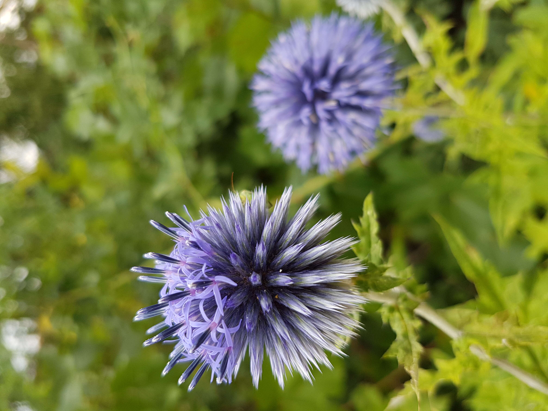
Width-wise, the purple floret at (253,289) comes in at 4.3 centimetres.
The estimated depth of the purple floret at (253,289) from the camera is 7.9 centimetres.
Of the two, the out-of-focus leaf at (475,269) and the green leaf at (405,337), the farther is the out-of-focus leaf.
